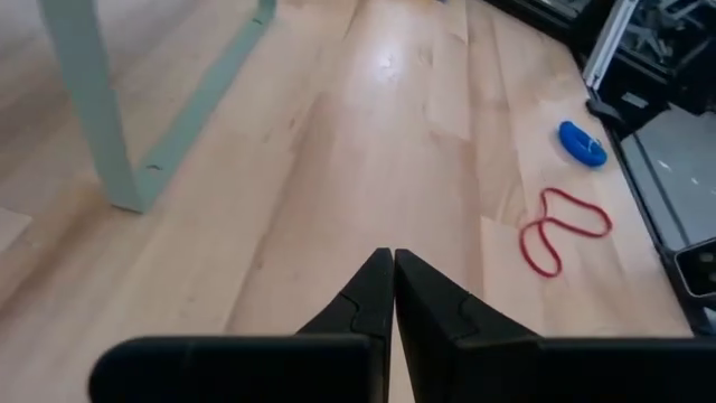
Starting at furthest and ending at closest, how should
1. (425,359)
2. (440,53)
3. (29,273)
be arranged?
(440,53), (29,273), (425,359)

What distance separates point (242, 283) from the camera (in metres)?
0.172

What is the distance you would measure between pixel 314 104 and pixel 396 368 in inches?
7.30

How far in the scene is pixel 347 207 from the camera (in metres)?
0.222

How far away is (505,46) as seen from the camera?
0.471 meters

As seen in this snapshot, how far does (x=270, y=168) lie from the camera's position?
21.8cm

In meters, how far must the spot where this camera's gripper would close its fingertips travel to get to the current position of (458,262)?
0.132

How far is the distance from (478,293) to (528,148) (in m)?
0.187

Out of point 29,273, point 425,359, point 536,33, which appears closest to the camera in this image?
point 425,359

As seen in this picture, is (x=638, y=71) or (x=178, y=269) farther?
(x=638, y=71)

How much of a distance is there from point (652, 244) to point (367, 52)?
31.8 cm

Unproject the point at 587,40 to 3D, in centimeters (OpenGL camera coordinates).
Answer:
(35.1, 25.4, -55.5)

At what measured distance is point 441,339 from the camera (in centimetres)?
6.1

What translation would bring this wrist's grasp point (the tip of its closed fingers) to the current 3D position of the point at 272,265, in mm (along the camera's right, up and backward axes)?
(-55, -12, -73)

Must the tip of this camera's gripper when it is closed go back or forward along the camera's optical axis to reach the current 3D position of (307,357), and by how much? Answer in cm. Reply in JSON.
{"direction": "back", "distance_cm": 7.5}

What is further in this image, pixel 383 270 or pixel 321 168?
pixel 321 168

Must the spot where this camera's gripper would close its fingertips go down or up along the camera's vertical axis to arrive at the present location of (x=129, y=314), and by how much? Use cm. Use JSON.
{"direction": "down", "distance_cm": 2.6}

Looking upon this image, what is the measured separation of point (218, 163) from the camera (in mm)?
206

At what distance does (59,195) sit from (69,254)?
3.2 cm

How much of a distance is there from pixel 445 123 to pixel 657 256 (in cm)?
22.4

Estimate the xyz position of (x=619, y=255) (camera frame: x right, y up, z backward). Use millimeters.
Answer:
(216, -42, -299)

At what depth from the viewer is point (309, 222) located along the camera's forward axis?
20.6cm

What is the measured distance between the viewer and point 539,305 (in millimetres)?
235

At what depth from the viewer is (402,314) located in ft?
0.286

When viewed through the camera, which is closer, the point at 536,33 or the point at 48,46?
the point at 48,46

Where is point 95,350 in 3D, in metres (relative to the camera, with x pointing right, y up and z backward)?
(-0.101, -0.056, -0.137)

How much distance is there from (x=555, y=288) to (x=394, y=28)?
0.971 ft
